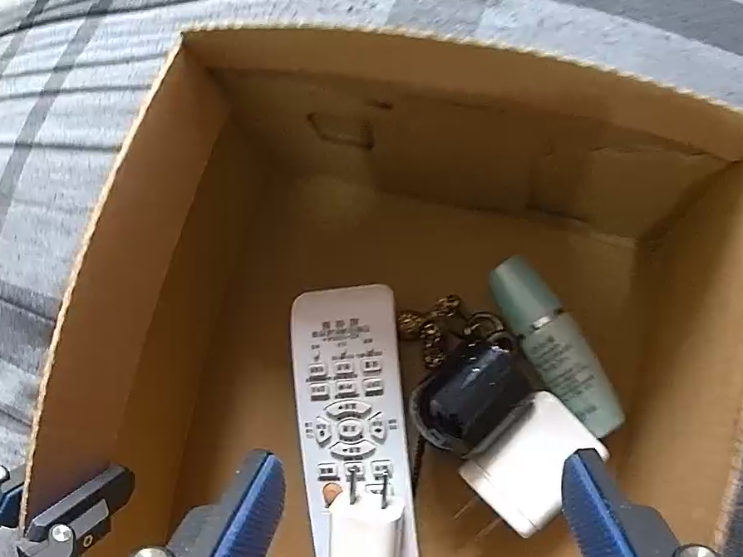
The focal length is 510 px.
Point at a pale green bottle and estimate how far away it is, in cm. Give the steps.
Position in the image: (552, 342)
Opposite edges: (502, 262), (609, 433)
Size in pixels = sqrt((609 - 502)^2 + (433 - 262)^2) = 202 px
True size: about 8.9 cm
Distance = focal length * true size / size in pixels = 510 * 8.9 / 202 = 22.5 cm
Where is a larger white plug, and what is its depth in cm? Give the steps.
Position in the image: (532, 470)
Opposite edges: (490, 507), (579, 420)
Size in pixels = sqrt((579 - 490)^2 + (507 - 420)^2) = 124 px
True size: about 5.1 cm
Distance = focal length * true size / size in pixels = 510 * 5.1 / 124 = 21.0 cm
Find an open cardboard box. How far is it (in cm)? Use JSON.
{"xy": [120, 279], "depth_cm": 16.4}
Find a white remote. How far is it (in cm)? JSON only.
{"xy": [345, 403], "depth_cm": 21.7}
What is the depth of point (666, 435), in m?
0.175
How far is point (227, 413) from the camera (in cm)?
24.3
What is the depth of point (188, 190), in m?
0.187
